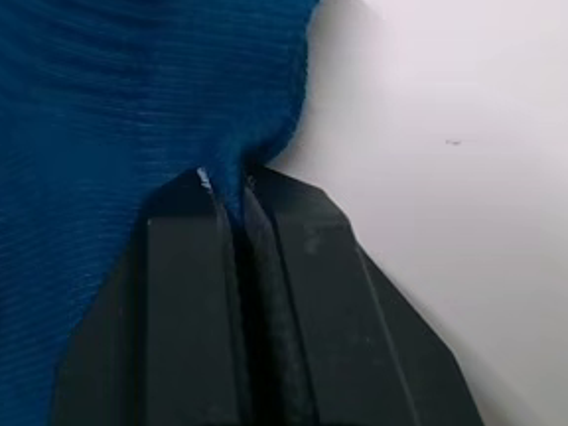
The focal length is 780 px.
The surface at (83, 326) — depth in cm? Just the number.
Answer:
6.7
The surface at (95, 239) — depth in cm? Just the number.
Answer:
9.6
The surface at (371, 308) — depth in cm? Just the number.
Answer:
6.9
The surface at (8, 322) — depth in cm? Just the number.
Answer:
9.2
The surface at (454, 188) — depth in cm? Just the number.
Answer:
10.7
